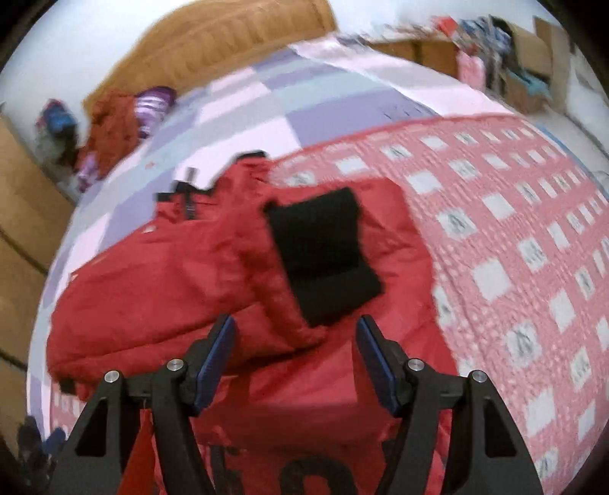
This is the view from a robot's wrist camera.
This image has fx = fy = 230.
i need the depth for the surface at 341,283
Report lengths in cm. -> It's about 14.6 centimeters away.
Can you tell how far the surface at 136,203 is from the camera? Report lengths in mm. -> It's roughly 515 millimeters from the lens.
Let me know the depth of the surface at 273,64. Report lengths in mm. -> Its depth is about 1048 millimeters.
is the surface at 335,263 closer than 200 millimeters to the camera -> yes
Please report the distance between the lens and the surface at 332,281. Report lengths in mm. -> Close to 145 millimeters.
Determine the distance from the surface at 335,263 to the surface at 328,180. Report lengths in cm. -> I get 20.4 centimeters.
